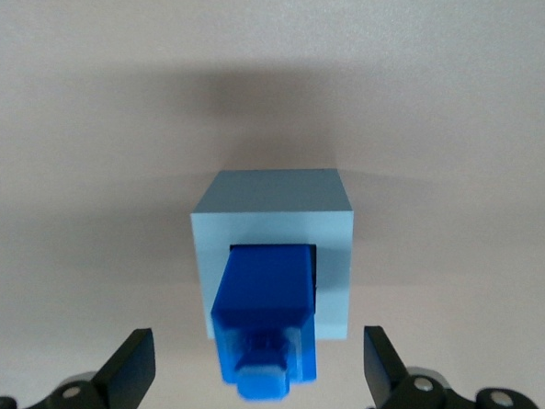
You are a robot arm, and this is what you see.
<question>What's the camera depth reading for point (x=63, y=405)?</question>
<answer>3.6 inches</answer>
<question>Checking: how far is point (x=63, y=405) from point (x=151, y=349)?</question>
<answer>1.8 inches</answer>
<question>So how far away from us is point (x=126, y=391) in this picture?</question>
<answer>4.6 inches</answer>
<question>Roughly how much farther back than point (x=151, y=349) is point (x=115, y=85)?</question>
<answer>4.6 inches</answer>
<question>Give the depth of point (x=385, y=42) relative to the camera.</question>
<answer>9.2 inches</answer>
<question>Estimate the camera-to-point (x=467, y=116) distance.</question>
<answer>9.8 inches</answer>
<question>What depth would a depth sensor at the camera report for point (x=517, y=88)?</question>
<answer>9.4 inches</answer>
